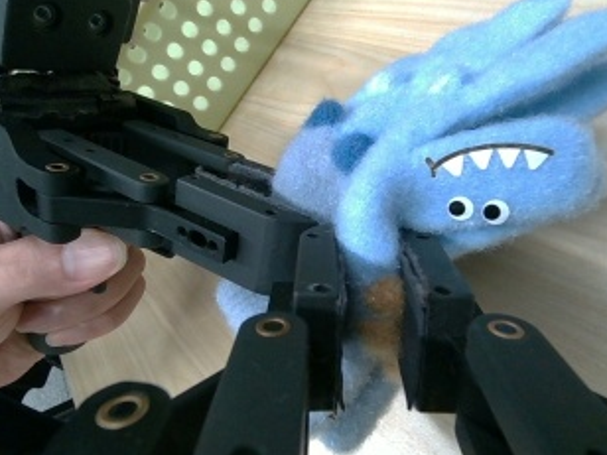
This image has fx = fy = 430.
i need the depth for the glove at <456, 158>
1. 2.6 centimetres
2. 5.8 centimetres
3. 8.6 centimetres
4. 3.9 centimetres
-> 3. 8.6 centimetres
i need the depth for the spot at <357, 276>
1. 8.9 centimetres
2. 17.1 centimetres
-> 1. 8.9 centimetres
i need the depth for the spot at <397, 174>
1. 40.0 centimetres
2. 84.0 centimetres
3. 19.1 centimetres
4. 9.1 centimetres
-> 4. 9.1 centimetres
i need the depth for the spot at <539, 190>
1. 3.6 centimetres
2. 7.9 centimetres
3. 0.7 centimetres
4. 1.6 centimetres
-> 2. 7.9 centimetres
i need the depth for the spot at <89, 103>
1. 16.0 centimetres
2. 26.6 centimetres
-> 1. 16.0 centimetres
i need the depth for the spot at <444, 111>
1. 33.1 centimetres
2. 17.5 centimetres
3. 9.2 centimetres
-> 3. 9.2 centimetres
